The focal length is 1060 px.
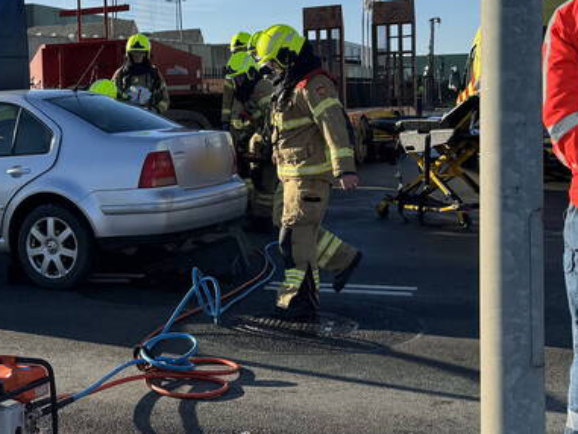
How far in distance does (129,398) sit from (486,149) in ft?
9.43

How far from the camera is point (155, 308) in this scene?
24.3 ft

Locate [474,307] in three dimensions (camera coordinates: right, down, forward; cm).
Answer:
(124, 61, 758)

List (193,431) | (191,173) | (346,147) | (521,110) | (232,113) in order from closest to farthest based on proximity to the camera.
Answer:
(521,110) → (193,431) → (346,147) → (191,173) → (232,113)

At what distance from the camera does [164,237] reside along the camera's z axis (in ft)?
25.1

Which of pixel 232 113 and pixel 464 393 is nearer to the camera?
pixel 464 393

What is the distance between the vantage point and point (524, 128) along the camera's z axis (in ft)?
10.0

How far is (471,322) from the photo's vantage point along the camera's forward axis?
7.13 meters

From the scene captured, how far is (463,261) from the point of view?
939 centimetres

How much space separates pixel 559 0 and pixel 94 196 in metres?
9.36

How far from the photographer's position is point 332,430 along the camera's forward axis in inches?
196

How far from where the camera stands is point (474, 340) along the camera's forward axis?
6.66 m

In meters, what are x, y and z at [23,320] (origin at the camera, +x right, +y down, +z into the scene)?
(-1.79, 0.71, 7.03)

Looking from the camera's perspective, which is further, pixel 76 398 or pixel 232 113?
pixel 232 113

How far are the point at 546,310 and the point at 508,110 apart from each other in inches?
175

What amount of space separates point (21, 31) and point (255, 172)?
9.83 ft

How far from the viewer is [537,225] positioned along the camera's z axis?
10.2 feet

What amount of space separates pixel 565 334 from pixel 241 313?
2.03 m

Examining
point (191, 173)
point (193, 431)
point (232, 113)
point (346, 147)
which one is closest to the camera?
point (193, 431)

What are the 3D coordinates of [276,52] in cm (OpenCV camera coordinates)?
(-8, -105, 677)

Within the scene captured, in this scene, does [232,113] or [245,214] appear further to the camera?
[232,113]

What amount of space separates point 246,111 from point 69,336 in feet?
17.9

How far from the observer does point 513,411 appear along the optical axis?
3.15 metres
